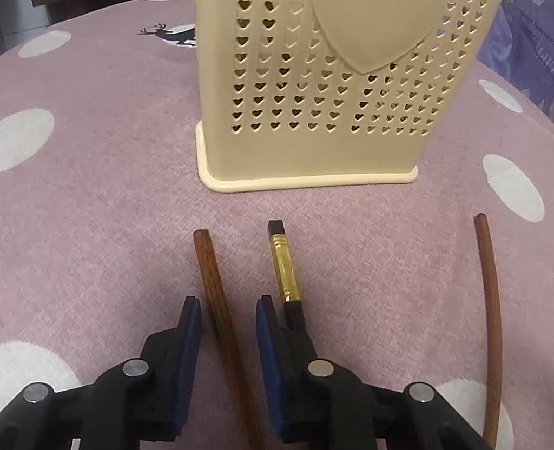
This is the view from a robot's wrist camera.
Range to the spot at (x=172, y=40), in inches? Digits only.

11.0

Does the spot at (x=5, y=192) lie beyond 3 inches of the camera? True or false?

true

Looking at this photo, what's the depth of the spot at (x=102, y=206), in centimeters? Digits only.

15.1

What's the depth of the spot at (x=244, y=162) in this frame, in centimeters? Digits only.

15.8

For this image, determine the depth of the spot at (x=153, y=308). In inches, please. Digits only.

4.9

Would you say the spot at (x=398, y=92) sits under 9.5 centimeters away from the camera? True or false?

false

